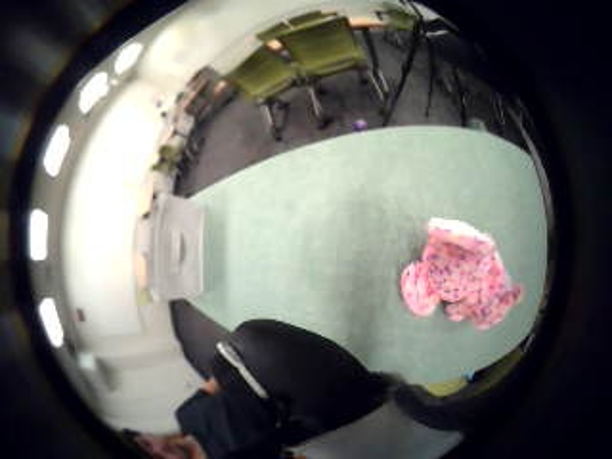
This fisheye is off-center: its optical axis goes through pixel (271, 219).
The distance from the camera to point (255, 157) exceeds that to point (186, 209) by 109.4 cm.
Seen from the camera, point (274, 268) lies at a depth of 29.7 cm.
From the lens, point (331, 213) is about 24.6 cm away.
From the camera's viewpoint, the farther of point (192, 287) and point (266, 184) is point (192, 287).
